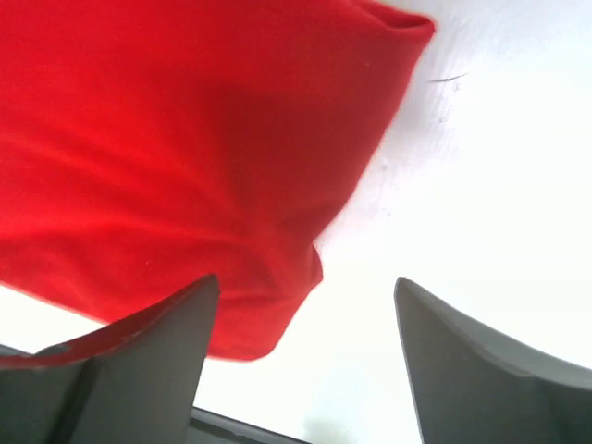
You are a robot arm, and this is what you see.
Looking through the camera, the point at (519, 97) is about 17.6 centimeters away.
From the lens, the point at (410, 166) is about 20.5 centimeters away.
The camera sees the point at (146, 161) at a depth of 17.0 centimeters.
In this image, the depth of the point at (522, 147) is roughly 18.9 centimeters.
